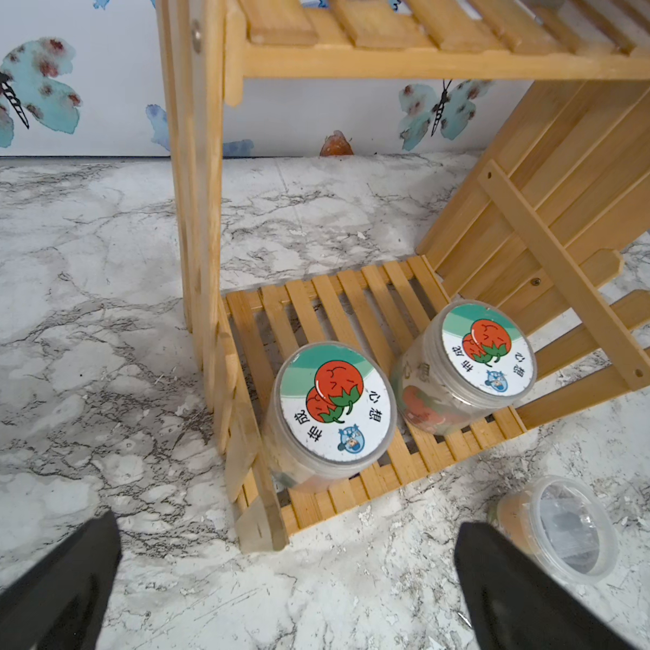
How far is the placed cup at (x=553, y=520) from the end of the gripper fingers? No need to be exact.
0.29m
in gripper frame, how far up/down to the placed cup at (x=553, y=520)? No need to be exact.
0.16m down
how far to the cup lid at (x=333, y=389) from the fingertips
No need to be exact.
0.15m
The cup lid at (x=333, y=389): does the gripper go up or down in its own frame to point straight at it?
down
